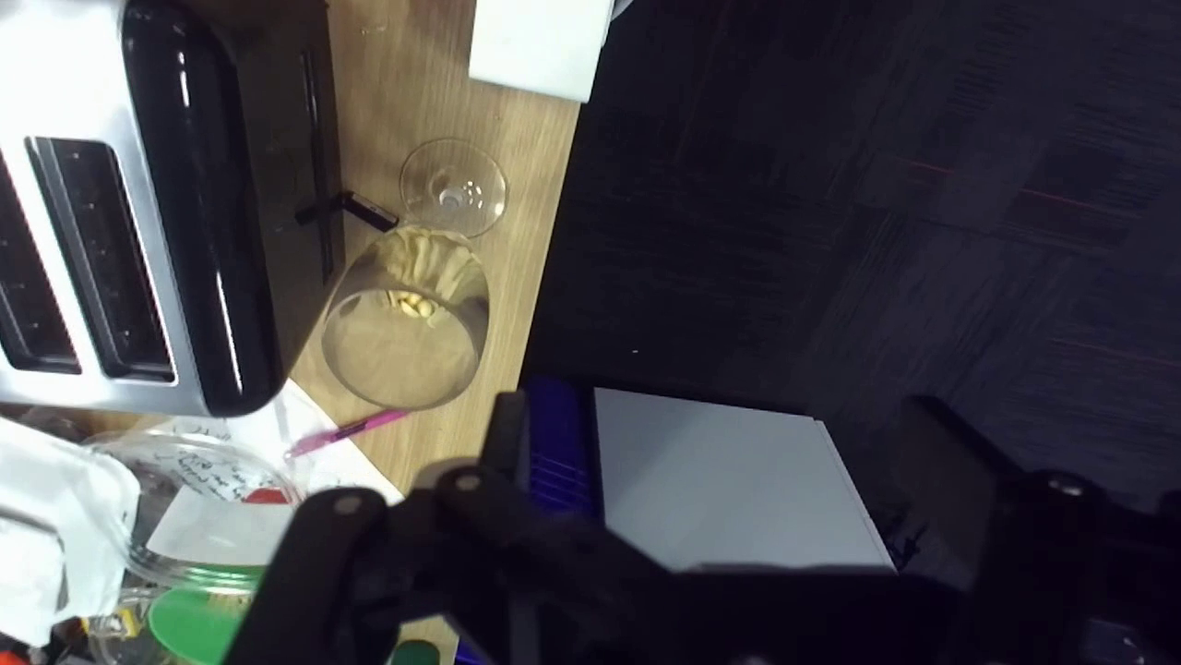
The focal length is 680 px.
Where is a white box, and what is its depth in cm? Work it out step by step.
Pixel: (544, 46)
Opposite edges: (472, 37), (600, 52)
Apparent size = sqrt((600 - 472)^2 + (52 - 37)^2) = 129 px
Actual size ≈ 7.7 cm
Distance = focal length * actual size / apparent size = 680 * 7.7 / 129 = 40.6 cm
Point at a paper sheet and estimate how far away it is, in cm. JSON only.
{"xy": [323, 466], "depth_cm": 67.2}
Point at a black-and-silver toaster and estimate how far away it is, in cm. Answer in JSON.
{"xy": [208, 212], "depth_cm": 32.8}
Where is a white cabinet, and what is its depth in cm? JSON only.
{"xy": [729, 500], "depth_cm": 140.8}
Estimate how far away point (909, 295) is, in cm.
159.5
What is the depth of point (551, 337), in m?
1.595
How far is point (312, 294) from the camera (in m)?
0.455
